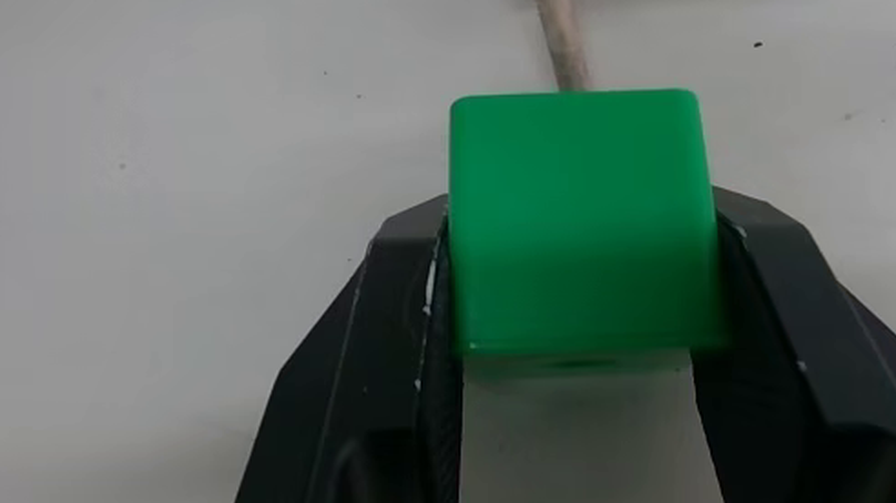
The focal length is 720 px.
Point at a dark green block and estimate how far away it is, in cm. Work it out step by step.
Location: (581, 219)
Opposite edges: (573, 93), (592, 360)
Span in the image = √((592 − 573)² + (360 − 93)²) = 268 px
Actual span ≈ 2.9 cm
Depth = focal length × actual span / span in the image = 720 × 2.9 / 268 = 7.8 cm
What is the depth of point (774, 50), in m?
0.11
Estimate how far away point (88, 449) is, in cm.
9.4
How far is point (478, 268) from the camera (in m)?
0.07
